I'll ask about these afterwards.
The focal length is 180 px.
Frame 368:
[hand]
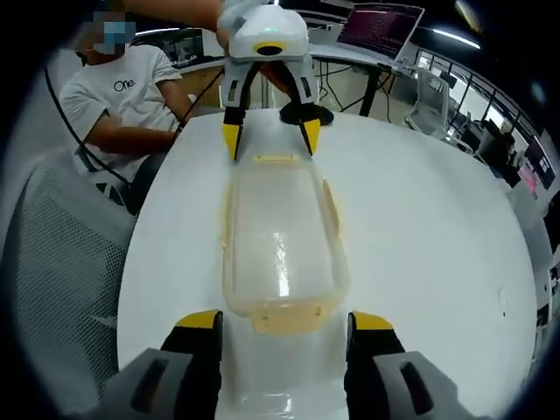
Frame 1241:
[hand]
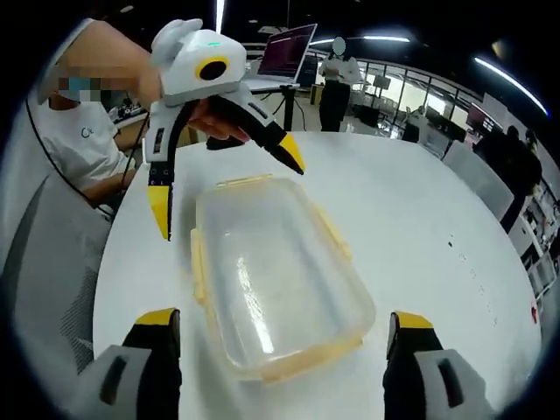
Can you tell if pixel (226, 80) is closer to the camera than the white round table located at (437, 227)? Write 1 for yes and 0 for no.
1
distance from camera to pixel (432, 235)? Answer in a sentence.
Pixel (432, 235) appears at a camera distance of 25.4 cm.
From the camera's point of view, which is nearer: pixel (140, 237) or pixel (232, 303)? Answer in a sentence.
Comparing pixel (140, 237) and pixel (232, 303), the smaller distance from the camera belongs to pixel (232, 303).
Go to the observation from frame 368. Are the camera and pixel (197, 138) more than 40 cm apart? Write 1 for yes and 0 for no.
0
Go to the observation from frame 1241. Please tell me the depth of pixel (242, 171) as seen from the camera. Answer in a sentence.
From where the picture was taken, pixel (242, 171) is about 34.4 cm away.
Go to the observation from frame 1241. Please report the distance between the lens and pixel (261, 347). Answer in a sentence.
The camera sees pixel (261, 347) at a depth of 12.8 cm.
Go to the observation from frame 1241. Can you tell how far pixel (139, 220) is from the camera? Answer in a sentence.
The camera sees pixel (139, 220) at a depth of 24.1 cm.
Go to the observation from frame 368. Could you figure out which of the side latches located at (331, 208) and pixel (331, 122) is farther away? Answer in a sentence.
From the camera's viewpoint, the farther of the side latches located at (331, 208) and pixel (331, 122) is pixel (331, 122).
